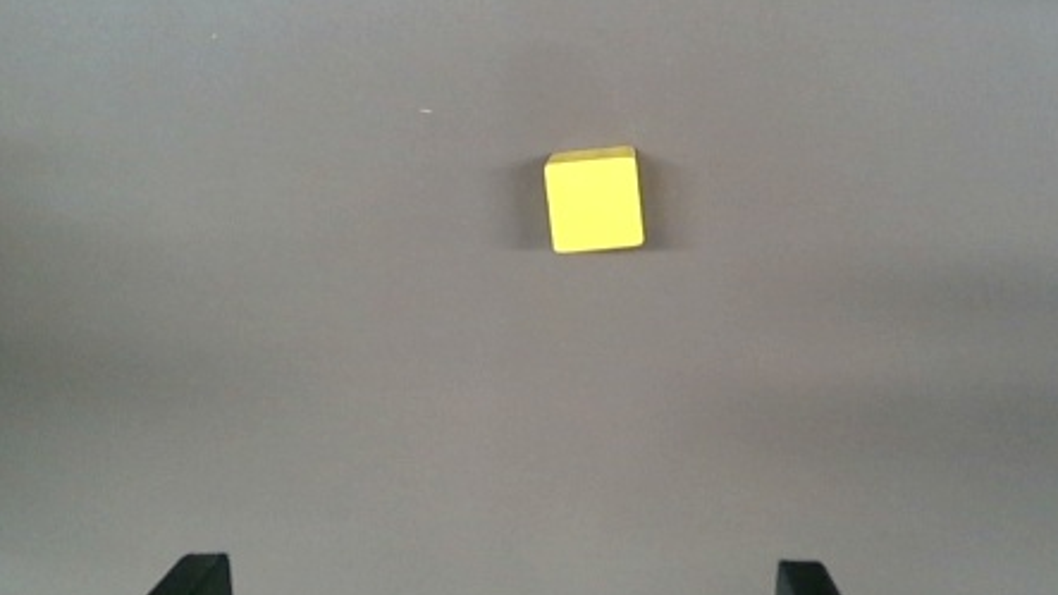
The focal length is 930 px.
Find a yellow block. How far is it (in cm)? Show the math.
Position in the image: (593, 185)
Endpoints: (588, 152), (599, 249)
Size in pixels = sqrt((599 - 588)^2 + (249 - 152)^2) = 98 px
Real size ≈ 5.3 cm
Distance = focal length * real size / size in pixels = 930 * 5.3 / 98 = 50.3 cm
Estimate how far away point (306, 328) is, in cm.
58.1
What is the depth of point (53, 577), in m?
0.633
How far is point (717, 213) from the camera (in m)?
0.551
